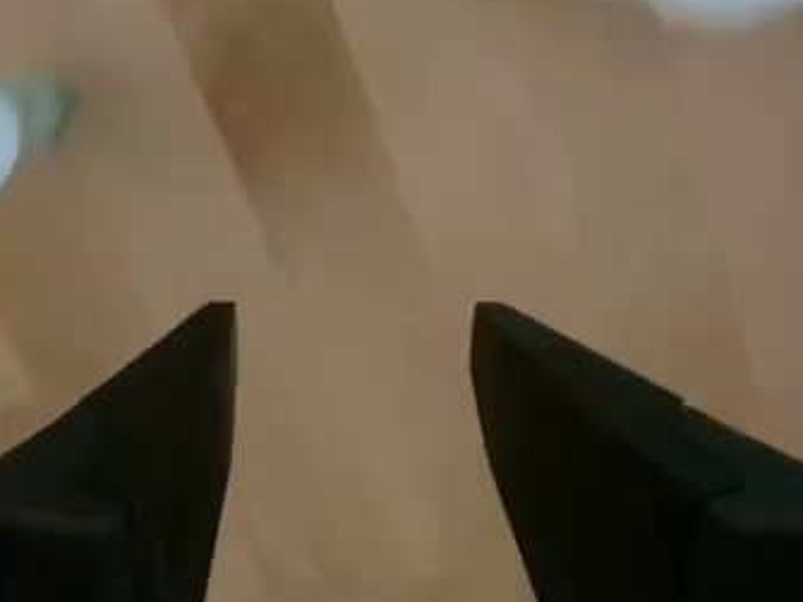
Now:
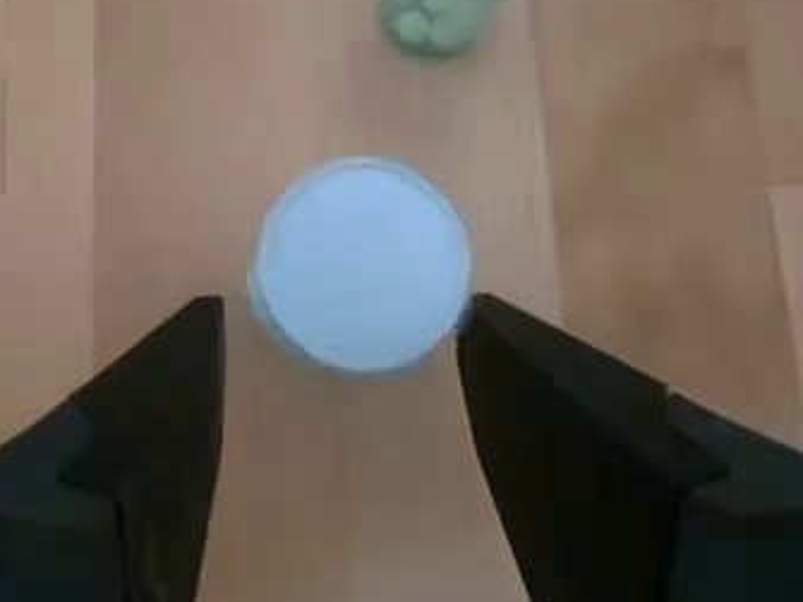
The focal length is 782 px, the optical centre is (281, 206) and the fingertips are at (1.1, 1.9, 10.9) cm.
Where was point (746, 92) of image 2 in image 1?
out of view
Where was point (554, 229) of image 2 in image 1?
[168, 8]
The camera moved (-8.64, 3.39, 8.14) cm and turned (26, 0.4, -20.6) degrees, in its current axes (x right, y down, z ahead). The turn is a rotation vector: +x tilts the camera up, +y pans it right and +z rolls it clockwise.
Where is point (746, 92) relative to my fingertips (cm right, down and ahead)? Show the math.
In image 1: out of view, so can't triangulate
Depth ≈ 16.5 cm
Right of the camera = (x - centre x) · depth / focal length = (746 - 281) · 16.5 / 782 = 9.8 cm
Down from the camera = (y - centre y) · depth / focal length = (92 - 206) · 16.5 / 782 = -2.4 cm
From the fingertips = (right, down, depth) - fingertips = (9.8, -2.4, 16.5) - (1.1, 1.9, 10.9) = (8.7, -4.3, 5.6) cm
Between the fingers? no
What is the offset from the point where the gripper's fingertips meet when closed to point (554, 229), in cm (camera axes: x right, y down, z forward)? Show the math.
In image 1: (168, 8)
Lens distortion: small
Without the rotation = (168, 8) rotated by (-26, -0.4, 20.6) degrees = (177, 334)
Parallax in x = 177 - 554 = -377 px
Pixels from centre = 177 - 281 = -104 px
Depth = (focal length · move right - pixels from centre · move ahead) / parallax = (782 · (-8.64) - (-104) · 8.14) / (-377) = (-6756.48 - (-846.56)) / (-377) = -5909.92 / (-377) = 15.7 cm
Right of the camera = (x - centre x) · depth / focal length = (554 - 281) · 15.7 / 782 = 5.5 cm
Down from the camera = (y - centre y) · depth / focal length = (229 - 206) · 15.7 / 782 = 0.5 cm
From the fingertips = (right, down, depth) - fingertips = (5.5, 0.5, 15.7) - (1.1, 1.9, 10.9) = (4.4, -1.4, 4.8) cm
Between the fingers? no
